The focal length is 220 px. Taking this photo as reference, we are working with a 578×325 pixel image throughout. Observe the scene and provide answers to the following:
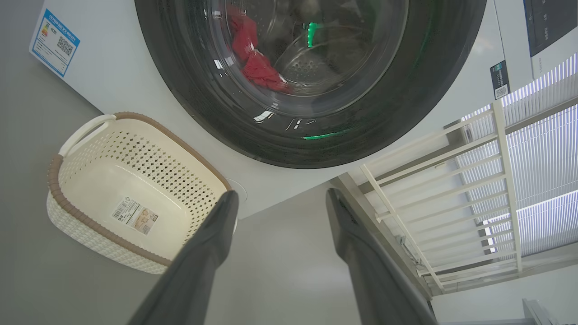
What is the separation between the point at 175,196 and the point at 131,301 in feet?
0.748

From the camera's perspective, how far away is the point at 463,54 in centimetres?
28.9

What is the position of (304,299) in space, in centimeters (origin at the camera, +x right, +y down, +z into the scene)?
(5.9, 49.8, 85.9)

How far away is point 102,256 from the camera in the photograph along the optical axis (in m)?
0.373

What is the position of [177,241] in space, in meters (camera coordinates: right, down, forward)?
(-0.256, 0.158, 0.498)

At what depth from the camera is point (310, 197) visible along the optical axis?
1.286m

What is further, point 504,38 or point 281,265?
point 281,265

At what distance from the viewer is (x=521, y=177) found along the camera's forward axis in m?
1.483

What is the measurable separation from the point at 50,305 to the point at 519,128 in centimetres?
210.0

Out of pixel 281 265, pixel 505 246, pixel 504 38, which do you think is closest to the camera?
pixel 504 38

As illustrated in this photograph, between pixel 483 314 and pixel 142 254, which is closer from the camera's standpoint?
pixel 142 254

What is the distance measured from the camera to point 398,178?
1568mm

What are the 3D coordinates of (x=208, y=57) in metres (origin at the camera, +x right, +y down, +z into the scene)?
(-0.139, -0.198, 0.370)

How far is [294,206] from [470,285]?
90.24 inches

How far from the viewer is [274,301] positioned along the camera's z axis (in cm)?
71.1

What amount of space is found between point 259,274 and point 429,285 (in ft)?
7.678

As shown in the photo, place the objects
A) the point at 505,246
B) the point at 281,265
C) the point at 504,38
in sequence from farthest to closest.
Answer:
the point at 505,246
the point at 281,265
the point at 504,38

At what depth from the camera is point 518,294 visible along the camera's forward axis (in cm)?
191.0

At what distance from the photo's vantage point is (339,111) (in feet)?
1.341

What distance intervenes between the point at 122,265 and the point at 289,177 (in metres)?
0.365

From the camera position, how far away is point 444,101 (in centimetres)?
36.0

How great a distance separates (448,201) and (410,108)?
1.626 metres
